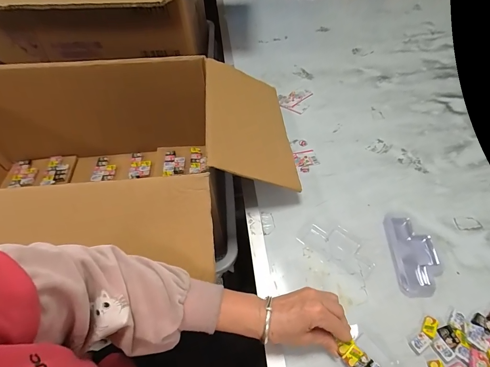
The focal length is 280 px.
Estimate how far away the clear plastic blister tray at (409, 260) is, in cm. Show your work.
Edges: (404, 217), (425, 297)
Actual span ≈ 13.7 cm
Span in the image = √((425 − 404)² + (297 − 217)²) = 83 px
Depth = focal length × actual span / span in the image = 280 × 13.7 / 83 = 46.2 cm
